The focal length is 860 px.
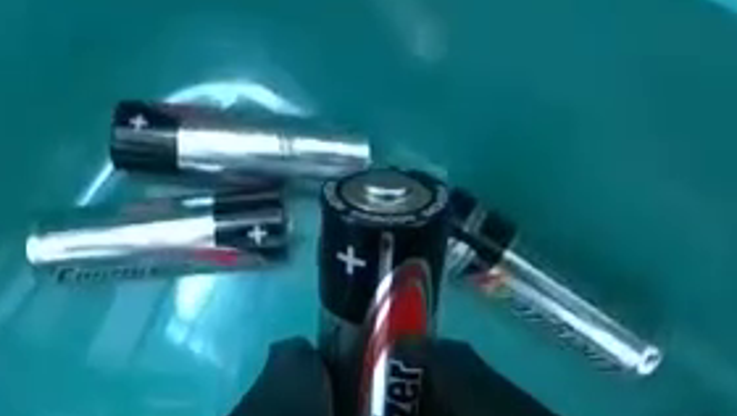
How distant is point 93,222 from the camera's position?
0.164m

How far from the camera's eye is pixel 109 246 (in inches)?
6.40

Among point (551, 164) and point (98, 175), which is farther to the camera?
point (98, 175)

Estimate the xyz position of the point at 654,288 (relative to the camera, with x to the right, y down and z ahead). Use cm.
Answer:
(5.3, 1.5, 16.5)

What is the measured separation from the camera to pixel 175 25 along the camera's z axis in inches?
6.41

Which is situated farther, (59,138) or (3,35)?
(59,138)

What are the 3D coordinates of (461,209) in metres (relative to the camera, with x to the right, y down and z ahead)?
(0.018, 0.000, 0.170)

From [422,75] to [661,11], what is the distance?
1.92 inches

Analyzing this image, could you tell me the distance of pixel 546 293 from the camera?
0.563 ft

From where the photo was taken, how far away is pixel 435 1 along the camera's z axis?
0.133 meters

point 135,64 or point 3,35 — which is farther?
point 135,64

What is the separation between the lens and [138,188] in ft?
0.568

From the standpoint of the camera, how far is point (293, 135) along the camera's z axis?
0.539ft

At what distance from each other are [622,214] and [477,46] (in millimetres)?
41

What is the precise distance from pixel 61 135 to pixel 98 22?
1.02 inches

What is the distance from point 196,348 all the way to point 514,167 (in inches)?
2.86

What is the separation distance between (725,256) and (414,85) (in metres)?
0.059

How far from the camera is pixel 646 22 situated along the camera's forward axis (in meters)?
0.114

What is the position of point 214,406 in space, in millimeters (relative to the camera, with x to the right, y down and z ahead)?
(-32, 41, 171)

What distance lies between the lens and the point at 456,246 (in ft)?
0.556
